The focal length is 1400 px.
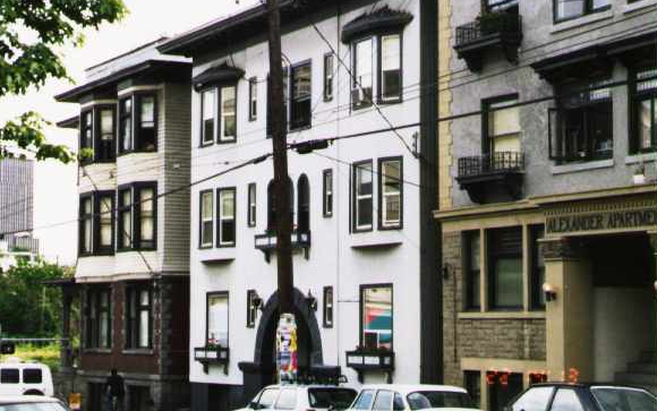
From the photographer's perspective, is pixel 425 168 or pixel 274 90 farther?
pixel 425 168

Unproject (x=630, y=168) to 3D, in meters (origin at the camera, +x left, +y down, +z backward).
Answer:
(-6.45, -0.80, -29.90)

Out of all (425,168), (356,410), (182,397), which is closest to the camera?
(356,410)

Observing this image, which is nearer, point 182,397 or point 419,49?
point 419,49

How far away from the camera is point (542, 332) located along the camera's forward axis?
3230cm

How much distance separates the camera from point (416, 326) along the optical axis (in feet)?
121

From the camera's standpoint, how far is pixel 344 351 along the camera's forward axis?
39840 millimetres

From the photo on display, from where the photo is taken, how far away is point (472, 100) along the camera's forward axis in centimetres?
3497

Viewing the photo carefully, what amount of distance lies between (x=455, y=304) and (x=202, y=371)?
577 inches

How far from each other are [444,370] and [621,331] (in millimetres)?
5602

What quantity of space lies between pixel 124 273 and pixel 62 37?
2954 centimetres

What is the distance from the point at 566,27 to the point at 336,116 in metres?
10.4

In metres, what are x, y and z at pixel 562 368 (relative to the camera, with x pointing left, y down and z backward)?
(-5.15, 3.59, -30.80)

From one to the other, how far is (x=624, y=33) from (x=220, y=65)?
19768 mm

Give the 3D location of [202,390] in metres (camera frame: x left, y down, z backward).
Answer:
(4.29, 6.27, -47.50)

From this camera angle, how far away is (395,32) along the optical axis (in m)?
38.5

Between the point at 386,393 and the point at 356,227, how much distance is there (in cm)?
1405

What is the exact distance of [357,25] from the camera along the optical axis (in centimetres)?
3935

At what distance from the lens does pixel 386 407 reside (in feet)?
84.0

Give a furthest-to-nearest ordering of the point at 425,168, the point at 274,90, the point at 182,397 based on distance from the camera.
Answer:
the point at 182,397 > the point at 425,168 > the point at 274,90

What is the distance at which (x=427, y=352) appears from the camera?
36.5 m

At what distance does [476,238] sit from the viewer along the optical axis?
115 feet
